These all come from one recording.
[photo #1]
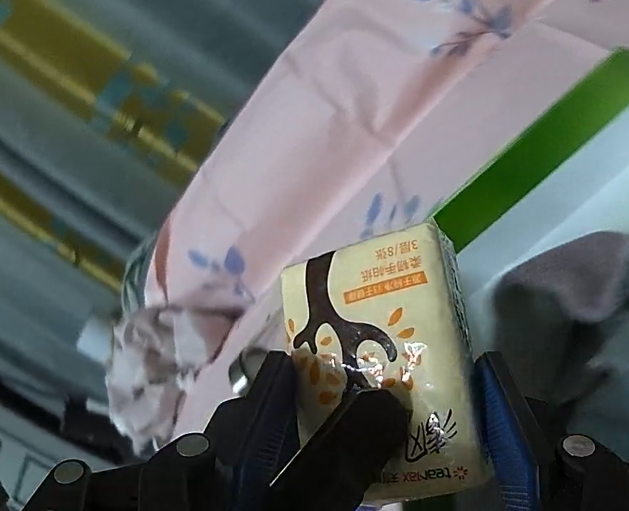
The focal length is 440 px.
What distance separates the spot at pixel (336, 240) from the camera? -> 565 mm.
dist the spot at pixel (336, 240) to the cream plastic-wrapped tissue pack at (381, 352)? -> About 459 mm, straight-line.
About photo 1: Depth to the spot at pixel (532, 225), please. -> Maybe 247 mm.
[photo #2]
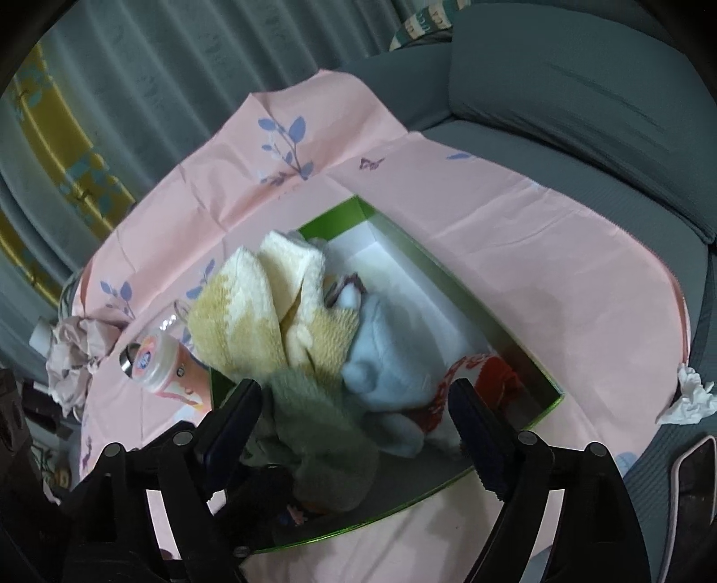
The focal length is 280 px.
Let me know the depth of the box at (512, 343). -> Roughly 134 mm from the viewpoint.
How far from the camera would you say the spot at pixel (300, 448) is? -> 116 mm or so.
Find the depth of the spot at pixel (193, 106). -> Approximately 653 mm.
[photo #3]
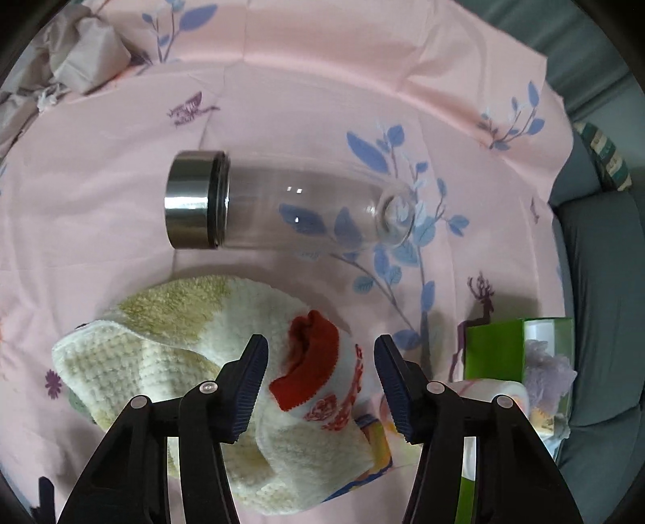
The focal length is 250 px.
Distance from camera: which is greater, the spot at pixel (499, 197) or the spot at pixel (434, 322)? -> Probably the spot at pixel (499, 197).
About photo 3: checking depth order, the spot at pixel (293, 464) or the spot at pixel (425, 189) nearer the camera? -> I'd say the spot at pixel (293, 464).
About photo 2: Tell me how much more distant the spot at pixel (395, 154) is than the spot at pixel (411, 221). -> It's 139 mm deeper.
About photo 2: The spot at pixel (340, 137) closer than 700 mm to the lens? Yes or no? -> yes
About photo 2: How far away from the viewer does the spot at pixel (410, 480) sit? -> Its depth is about 165 mm.
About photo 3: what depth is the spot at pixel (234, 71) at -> It's about 213 mm away.
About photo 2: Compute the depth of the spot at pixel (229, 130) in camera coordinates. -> Its depth is about 488 mm.
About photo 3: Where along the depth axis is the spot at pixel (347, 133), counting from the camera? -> Its depth is about 232 mm.
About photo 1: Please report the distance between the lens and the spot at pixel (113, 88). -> About 1012 mm from the camera.
